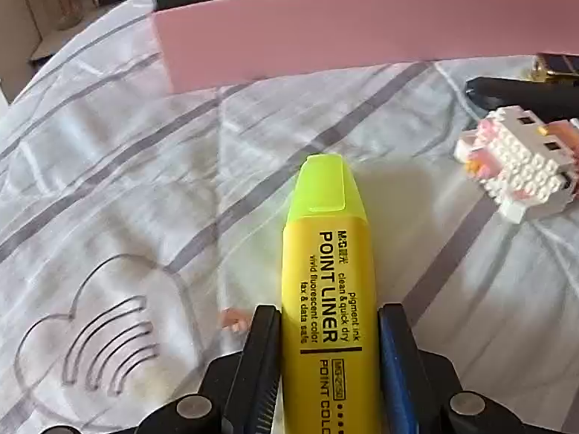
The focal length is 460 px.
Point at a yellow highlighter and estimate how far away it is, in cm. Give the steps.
Pixel: (328, 287)
Opposite edges: (283, 319), (376, 315)
Span in pixels = sqrt((376 - 283)^2 + (319 - 315)^2) = 93 px
True span ≈ 2.3 cm
Distance = focal length * true span / span in pixels = 460 * 2.3 / 93 = 11.4 cm
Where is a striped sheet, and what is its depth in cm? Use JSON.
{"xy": [118, 210], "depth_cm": 15.5}
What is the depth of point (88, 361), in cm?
11.6
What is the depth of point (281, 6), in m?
0.190
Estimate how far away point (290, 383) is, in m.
0.100
